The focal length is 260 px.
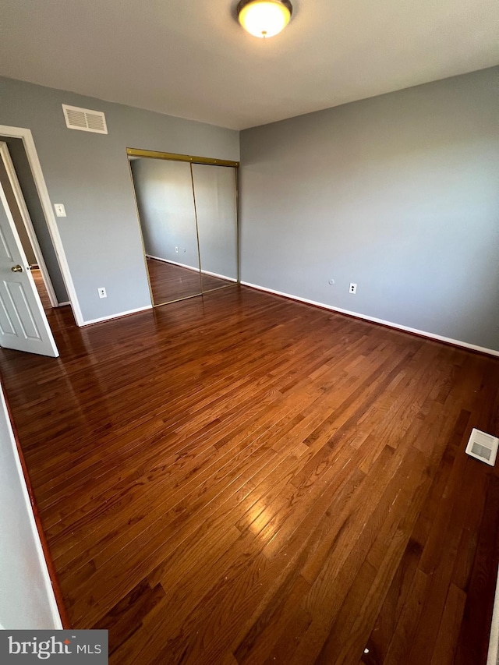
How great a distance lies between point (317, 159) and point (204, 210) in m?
1.90

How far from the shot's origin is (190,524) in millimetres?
1270

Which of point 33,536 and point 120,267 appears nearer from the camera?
point 33,536

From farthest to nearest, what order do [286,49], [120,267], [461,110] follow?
[120,267] > [461,110] > [286,49]

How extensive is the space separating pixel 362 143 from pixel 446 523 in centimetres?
347

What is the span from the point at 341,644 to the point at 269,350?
2056mm

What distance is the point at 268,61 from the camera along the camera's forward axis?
200cm

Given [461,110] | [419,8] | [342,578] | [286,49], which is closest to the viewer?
[342,578]

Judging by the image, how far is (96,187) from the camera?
2947 millimetres

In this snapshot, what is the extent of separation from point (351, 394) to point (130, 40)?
9.84 feet

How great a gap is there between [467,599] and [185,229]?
4.87 meters

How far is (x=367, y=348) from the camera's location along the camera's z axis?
2.79 metres

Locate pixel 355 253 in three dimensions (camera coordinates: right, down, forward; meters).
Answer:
(1.35, -1.01, 3.28)

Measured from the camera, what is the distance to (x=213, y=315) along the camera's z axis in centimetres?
365

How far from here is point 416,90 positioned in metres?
2.43

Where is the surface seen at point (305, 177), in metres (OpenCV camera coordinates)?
(0.75, -2.08, 3.45)

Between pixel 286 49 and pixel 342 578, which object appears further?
pixel 286 49

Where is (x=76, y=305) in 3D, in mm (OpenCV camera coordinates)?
(-2111, -334, 3139)

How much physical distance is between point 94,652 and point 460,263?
11.9 feet

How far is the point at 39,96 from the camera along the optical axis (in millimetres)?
2391

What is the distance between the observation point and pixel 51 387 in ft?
7.20

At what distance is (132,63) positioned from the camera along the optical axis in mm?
2012

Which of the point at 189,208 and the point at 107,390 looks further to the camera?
the point at 189,208
